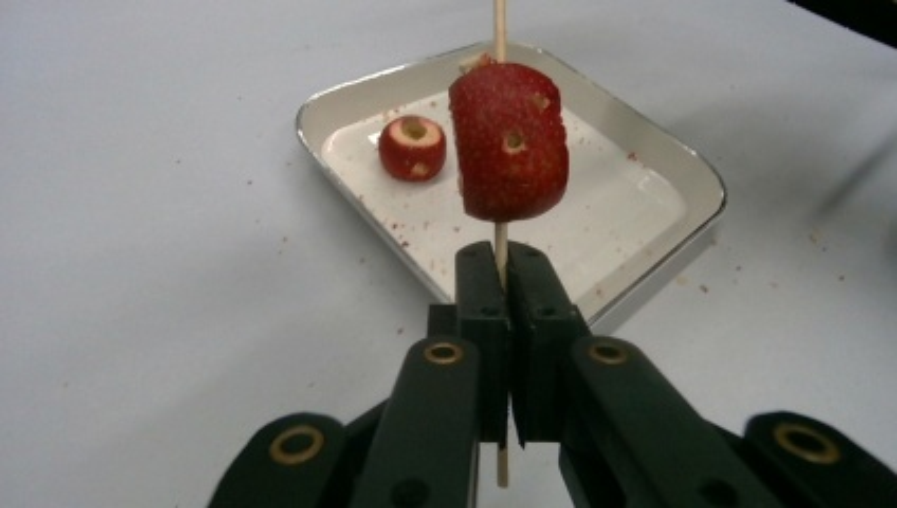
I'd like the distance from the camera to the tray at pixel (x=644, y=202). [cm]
21.3

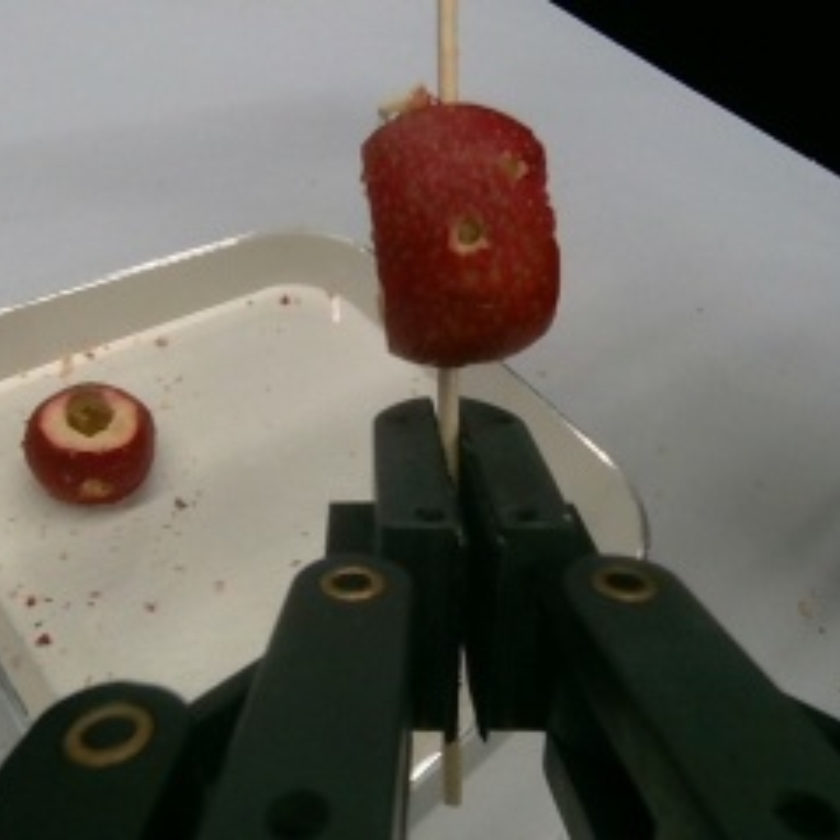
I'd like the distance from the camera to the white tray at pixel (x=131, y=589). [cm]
16.8

